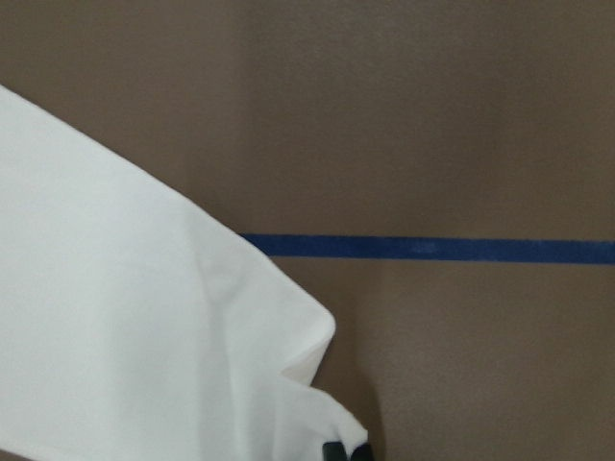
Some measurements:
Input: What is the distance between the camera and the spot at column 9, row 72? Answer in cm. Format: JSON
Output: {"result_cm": 19.7}
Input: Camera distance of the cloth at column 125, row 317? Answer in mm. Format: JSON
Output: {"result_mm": 208}
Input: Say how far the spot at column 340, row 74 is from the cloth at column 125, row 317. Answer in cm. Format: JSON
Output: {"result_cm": 14.7}
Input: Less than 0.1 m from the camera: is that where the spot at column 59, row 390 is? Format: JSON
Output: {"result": false}
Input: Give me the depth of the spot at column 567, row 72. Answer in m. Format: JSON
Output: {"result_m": 0.179}
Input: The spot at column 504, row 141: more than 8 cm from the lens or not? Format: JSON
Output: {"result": true}
